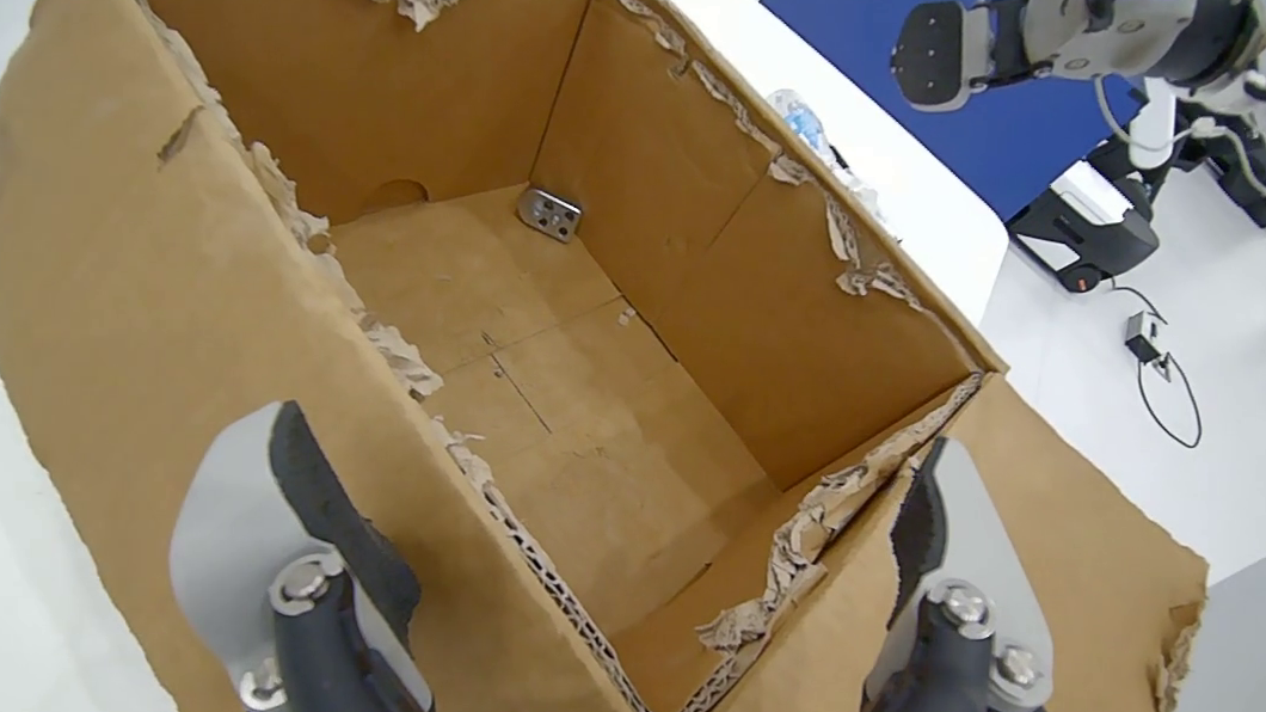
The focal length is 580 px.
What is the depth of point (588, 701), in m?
0.12
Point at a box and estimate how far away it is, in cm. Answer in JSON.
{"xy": [134, 209], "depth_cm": 16.8}
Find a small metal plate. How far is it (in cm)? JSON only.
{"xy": [548, 214], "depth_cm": 40.4}
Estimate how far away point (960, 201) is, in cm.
73.2
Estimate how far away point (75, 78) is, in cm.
17.4
